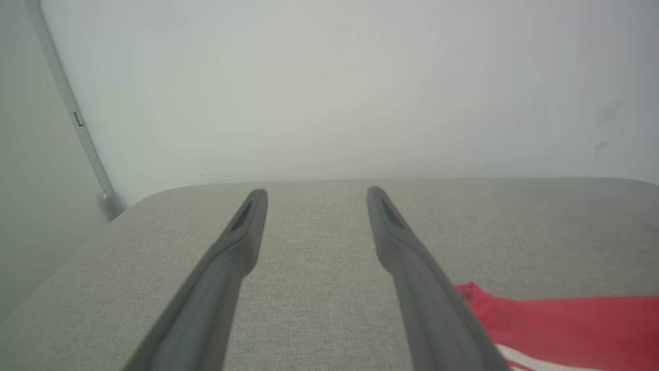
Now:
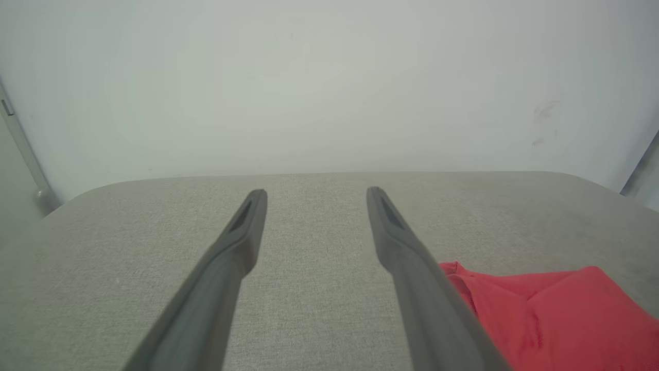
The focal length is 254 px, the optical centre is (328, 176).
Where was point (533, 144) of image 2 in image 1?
[594, 148]
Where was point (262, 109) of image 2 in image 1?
[307, 117]
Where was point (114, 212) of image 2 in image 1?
[177, 216]
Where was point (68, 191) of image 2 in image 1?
[129, 196]
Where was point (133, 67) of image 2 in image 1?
[189, 81]
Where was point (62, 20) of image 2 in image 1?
[127, 39]
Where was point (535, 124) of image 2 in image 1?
[597, 126]
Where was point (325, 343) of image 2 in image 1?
[394, 357]
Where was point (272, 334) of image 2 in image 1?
[338, 343]
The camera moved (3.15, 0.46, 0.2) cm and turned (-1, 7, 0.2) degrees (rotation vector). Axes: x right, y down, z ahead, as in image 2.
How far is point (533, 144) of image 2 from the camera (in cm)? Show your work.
Same point in image 1: (594, 148)
Lens distortion: too large to triangulate
Depth by eye ≈ 77.8 cm
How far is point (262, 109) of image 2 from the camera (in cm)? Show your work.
Same point in image 1: (307, 117)
Lens distortion: small
With the camera's turn undone = (307, 117) rotated by (1, -7, -0.2) degrees = (275, 111)
Parallax in x = 275 - 262 = 13 px
Pixels from centre = 275 - 328 = -53 px
Depth = (focal length · move right - pixels from centre · move ahead) / parallax = (254 · 3.15 - (-53) · 0.2) / 13 = (800.1 - (-10.6)) / 13 = 810.7 / 13 = 62.4 cm
